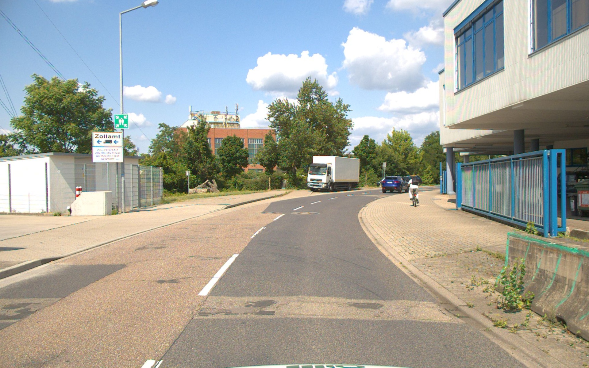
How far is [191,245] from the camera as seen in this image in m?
11.9

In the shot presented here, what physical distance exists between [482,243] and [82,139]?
40144 millimetres

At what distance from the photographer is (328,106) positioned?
184 feet

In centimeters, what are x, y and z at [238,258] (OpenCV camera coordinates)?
(-121, 149, 994)

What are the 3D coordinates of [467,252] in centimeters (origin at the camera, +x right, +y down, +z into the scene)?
(357, 145, 1052)

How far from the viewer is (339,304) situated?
6330 mm

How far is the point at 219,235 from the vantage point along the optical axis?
45.8 feet

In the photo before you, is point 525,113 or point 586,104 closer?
point 586,104

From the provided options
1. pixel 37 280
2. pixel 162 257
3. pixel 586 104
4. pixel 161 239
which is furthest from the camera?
pixel 586 104

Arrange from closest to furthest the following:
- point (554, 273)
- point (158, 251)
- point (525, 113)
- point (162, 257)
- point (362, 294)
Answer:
point (554, 273) < point (362, 294) < point (162, 257) < point (158, 251) < point (525, 113)

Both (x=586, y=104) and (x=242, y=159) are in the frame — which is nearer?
(x=586, y=104)

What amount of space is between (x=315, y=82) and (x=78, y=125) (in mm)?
24477

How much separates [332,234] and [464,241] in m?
3.80

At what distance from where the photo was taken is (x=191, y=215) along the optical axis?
2180 centimetres

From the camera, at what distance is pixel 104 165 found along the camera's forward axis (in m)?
25.6

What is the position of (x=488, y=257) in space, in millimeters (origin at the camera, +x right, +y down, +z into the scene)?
(3826, 1467, 10022)

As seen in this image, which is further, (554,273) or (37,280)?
(37,280)

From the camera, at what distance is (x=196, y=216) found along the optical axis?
21.1m

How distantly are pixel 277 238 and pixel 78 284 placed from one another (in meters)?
6.21

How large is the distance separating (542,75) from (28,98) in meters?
43.7

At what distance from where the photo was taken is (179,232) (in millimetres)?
14860

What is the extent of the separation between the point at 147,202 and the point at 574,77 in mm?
20140

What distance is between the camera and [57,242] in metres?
12.3
